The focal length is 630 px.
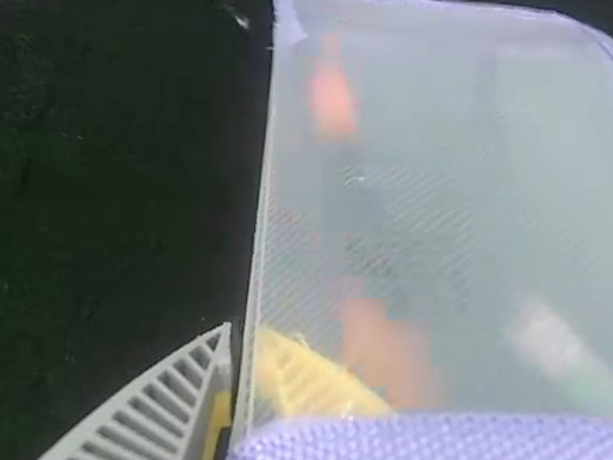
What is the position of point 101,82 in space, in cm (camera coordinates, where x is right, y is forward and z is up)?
(-7.4, 22.8, 5.3)

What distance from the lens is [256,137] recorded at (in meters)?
0.226

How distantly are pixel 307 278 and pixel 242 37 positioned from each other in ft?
0.336

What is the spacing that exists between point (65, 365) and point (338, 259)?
94 mm

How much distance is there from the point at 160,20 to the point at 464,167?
0.125m

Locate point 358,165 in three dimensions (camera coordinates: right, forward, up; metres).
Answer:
(0.018, 0.218, 0.022)

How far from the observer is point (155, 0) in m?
0.240

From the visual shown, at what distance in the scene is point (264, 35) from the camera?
0.242 m

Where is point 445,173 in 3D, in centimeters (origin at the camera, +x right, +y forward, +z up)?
(4.9, 22.2, 2.0)

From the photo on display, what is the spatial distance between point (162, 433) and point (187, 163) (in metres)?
0.139

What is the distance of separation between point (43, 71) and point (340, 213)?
11.7cm

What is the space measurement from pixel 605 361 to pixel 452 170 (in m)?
0.080

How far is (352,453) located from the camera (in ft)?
0.289

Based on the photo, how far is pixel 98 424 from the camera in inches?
3.87

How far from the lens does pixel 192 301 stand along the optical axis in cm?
21.2

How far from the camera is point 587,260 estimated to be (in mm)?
215

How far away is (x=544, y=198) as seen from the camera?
22.3 centimetres

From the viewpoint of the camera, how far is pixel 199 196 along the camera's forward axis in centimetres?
22.2
